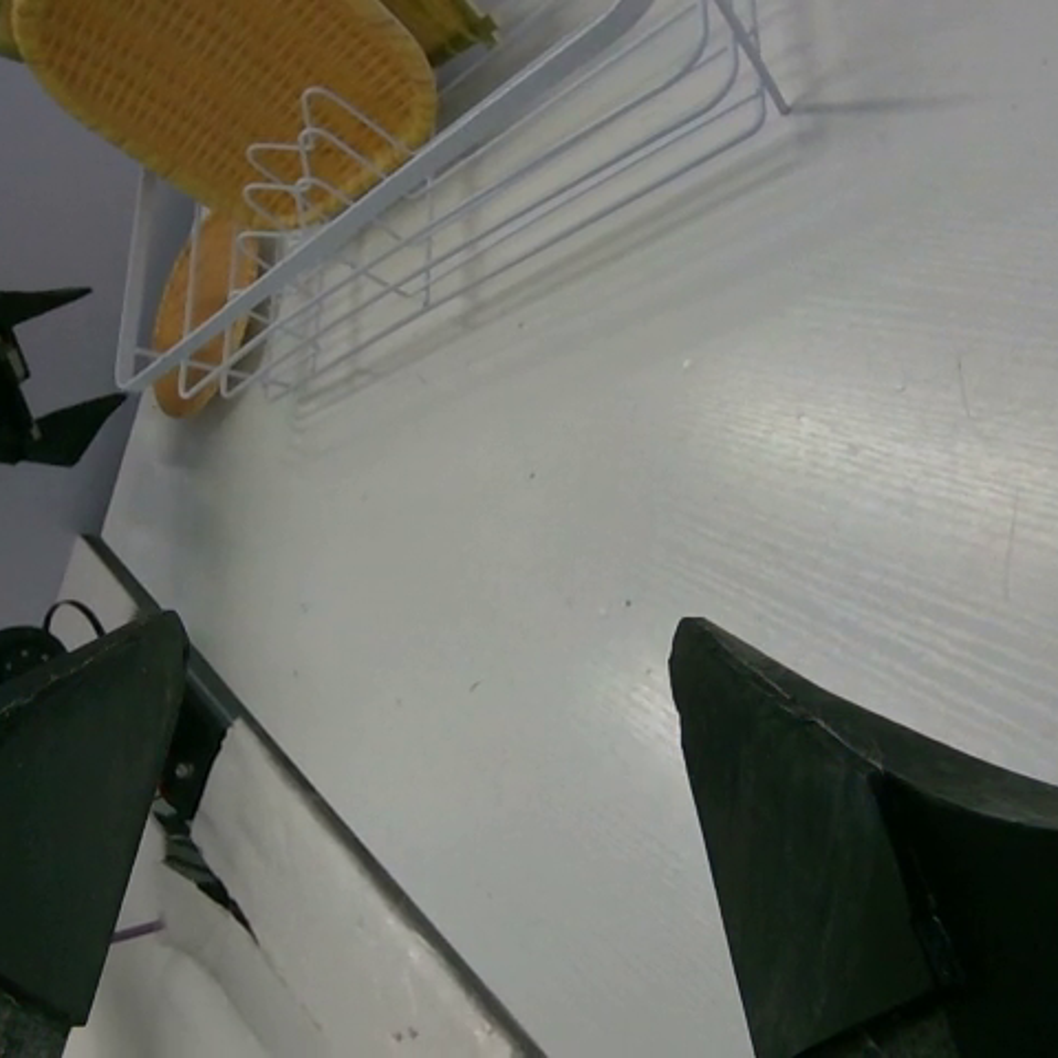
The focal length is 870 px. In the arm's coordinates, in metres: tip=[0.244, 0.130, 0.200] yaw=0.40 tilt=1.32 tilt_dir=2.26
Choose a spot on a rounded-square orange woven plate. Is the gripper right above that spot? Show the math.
Rounded-square orange woven plate: pixel (230, 76)
Spot straight below the gripper: (894, 710)
Offset right in the image ≈ -0.243 m
Offset up in the image ≈ 0.350 m
Image right, in the arm's axes = (cos(yaw), sin(yaw)) = (cos(0.40), sin(0.40)) = (0.921, 0.389)
Image up, in the arm's axes = (-sin(yaw), cos(yaw)) = (-0.389, 0.921)
Move = offset right × image right + offset up × image up = -0.243 × (0.921, 0.389) + 0.350 × (-0.389, 0.921) = (-0.360, 0.228) m
Target = tip + move = (0.244, 0.130) + (-0.360, 0.228) = (-0.116, 0.358) m
Distance to move = √((-0.360)² + 0.228²) = 0.426 m
Lined up (within 0.02 m)? 0.426 ≥ 0.02, so no
